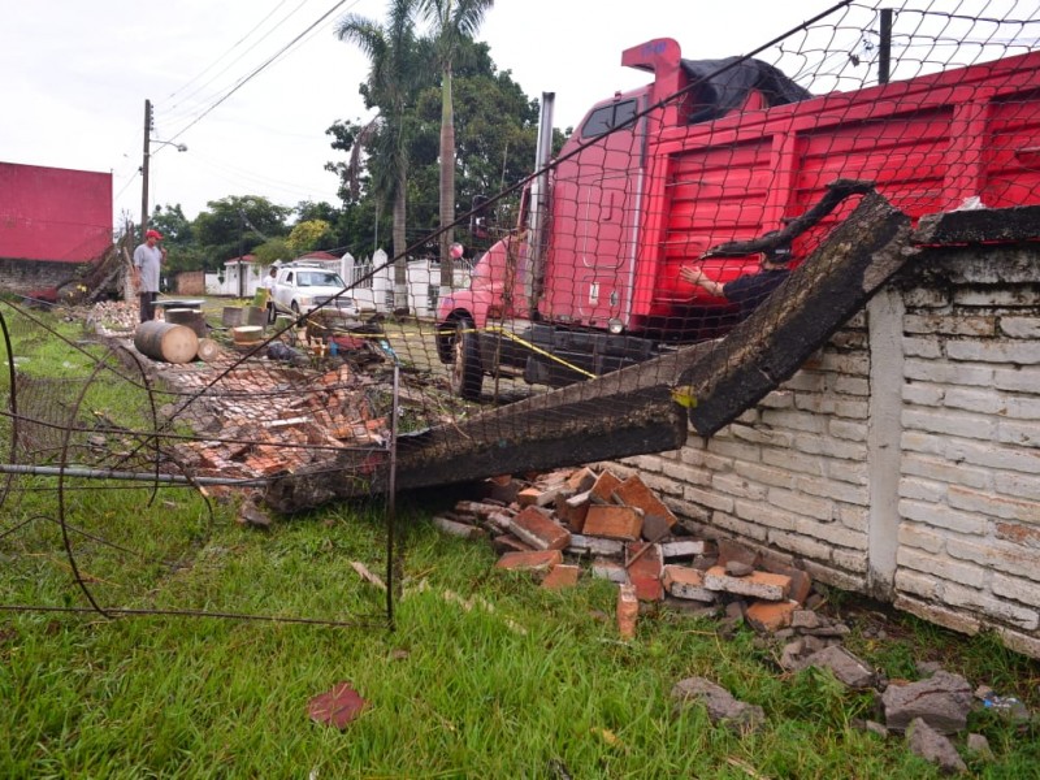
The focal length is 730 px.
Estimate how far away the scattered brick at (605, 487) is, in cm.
387.1
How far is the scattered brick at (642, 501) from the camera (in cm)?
378.1
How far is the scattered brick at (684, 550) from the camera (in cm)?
343.6
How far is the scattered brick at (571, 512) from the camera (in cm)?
373.6
